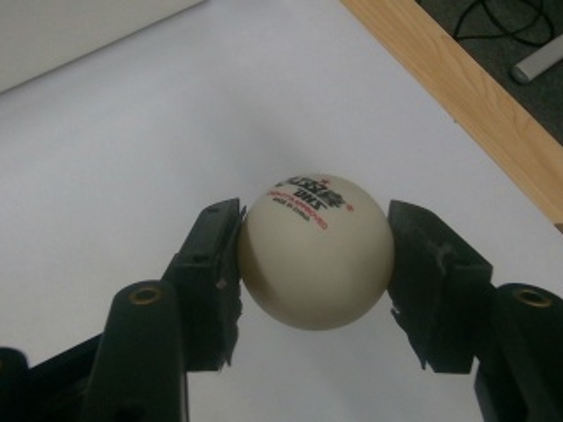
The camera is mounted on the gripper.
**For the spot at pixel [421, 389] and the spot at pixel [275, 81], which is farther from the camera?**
The spot at pixel [275, 81].

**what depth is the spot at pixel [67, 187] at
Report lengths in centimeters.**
26.9 cm.

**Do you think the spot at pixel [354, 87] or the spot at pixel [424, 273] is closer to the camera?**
The spot at pixel [424, 273].

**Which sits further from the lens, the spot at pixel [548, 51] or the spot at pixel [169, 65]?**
The spot at pixel [548, 51].

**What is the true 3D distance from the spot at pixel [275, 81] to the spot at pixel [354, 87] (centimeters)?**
7.1 cm.

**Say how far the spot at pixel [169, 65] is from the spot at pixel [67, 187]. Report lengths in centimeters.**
12.8 cm.

